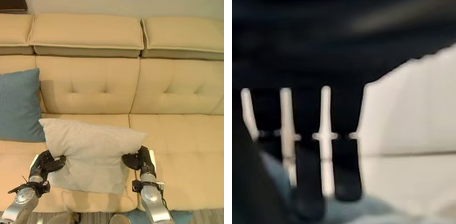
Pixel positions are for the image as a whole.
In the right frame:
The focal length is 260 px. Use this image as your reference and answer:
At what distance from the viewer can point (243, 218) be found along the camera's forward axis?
7.1 centimetres

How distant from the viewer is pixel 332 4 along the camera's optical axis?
4.8 centimetres

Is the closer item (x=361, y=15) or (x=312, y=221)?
(x=361, y=15)

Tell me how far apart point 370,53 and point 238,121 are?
0.038 metres

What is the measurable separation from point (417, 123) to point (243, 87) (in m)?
0.311

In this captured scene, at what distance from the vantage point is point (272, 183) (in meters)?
0.085

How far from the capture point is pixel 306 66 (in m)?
0.061

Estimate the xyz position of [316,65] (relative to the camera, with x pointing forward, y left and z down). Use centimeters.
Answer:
(6.0, 0.6, -1.0)

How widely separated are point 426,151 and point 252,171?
0.293m

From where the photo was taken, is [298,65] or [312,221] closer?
[298,65]

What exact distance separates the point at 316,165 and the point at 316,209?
19 mm

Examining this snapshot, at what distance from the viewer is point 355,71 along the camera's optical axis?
67mm

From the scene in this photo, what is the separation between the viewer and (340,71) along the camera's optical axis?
6.5cm

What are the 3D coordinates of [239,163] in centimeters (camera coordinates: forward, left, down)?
(6.8, 2.8, 1.4)

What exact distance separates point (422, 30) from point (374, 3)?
1.4 cm

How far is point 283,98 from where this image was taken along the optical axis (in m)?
0.118

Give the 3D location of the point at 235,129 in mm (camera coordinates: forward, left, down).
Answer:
(67, 29, 4)

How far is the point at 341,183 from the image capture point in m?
0.120

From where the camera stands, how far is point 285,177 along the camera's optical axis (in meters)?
0.106

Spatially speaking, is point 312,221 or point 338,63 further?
point 312,221

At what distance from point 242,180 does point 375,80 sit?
1.93 inches
